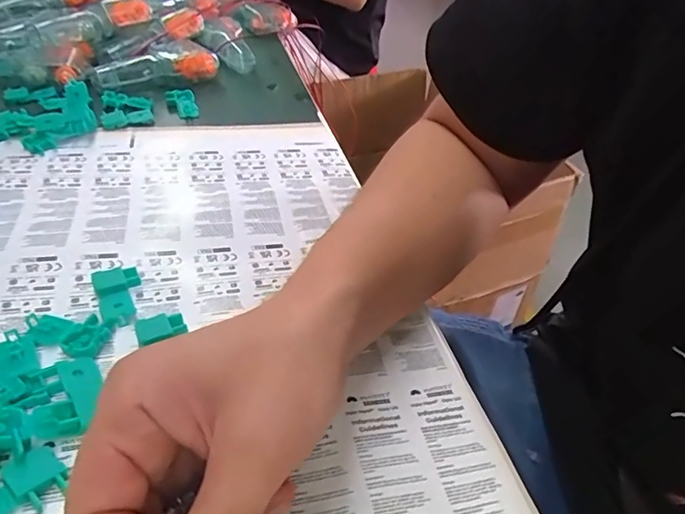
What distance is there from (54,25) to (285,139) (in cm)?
25.3

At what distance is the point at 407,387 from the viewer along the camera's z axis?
0.271m

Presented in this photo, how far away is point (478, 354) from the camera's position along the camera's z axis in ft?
1.250

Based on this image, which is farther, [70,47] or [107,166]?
[70,47]

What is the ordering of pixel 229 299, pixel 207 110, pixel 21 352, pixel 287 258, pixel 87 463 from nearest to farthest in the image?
pixel 87 463
pixel 21 352
pixel 229 299
pixel 287 258
pixel 207 110

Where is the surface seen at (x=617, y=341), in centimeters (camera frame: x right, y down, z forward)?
(14.5, 4.5, 27.1)

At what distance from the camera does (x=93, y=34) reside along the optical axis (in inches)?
20.84

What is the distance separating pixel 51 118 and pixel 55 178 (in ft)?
0.239

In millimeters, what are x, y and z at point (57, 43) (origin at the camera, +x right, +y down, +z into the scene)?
(-288, -215, 529)

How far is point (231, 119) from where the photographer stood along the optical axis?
1.627 ft

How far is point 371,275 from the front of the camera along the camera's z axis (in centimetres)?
23.7

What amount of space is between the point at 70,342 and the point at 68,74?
0.342 m

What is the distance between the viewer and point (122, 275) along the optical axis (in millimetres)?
308

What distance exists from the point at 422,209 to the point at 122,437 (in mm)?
195

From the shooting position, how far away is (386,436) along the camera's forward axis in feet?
0.809

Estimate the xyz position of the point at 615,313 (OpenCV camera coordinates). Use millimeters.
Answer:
(141, 29, 266)

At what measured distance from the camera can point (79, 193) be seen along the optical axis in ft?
1.240

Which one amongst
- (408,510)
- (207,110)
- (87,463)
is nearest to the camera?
(87,463)

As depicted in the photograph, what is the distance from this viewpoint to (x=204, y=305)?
0.989ft

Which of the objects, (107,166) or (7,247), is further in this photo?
(107,166)

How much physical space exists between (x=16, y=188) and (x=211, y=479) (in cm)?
30.8

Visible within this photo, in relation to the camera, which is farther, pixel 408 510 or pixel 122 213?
pixel 122 213
